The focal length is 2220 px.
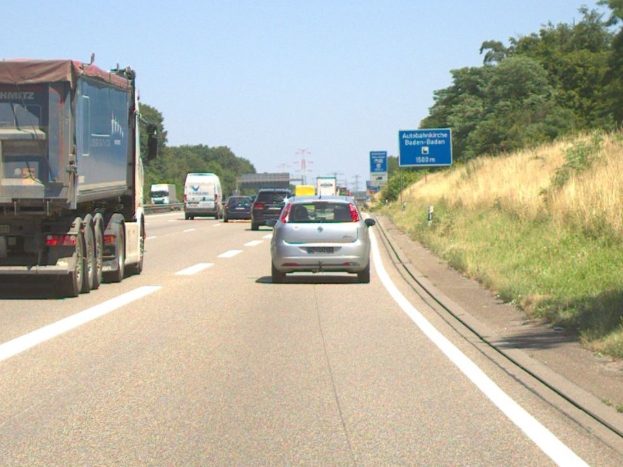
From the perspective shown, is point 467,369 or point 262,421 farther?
point 467,369

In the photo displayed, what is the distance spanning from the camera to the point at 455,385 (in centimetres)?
1759

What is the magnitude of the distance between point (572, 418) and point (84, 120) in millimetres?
15498

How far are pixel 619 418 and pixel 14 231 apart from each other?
643 inches

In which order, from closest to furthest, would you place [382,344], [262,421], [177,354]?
[262,421] → [177,354] → [382,344]

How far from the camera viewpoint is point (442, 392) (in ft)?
55.2

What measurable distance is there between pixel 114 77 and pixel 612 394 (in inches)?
686

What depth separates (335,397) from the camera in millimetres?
16525

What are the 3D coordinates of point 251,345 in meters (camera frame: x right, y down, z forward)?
(-0.59, 1.08, 21.55)

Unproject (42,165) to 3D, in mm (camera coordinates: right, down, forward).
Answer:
(-3590, -892, 29500)

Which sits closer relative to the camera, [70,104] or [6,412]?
[6,412]

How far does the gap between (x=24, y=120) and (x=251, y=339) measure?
809 cm

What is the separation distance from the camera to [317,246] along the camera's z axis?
35621mm

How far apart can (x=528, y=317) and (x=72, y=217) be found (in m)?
7.43

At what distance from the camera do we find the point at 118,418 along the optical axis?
14.6m

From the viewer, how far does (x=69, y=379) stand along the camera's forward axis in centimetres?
1774

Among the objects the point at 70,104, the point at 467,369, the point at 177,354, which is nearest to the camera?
the point at 467,369

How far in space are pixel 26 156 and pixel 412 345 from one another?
9026mm

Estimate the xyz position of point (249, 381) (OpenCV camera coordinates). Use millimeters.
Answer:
(-499, 1176, 17770)

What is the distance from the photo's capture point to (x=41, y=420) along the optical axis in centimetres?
1453

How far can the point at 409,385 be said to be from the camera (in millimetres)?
17488

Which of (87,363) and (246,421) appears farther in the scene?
(87,363)

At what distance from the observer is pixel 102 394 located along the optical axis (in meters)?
16.4
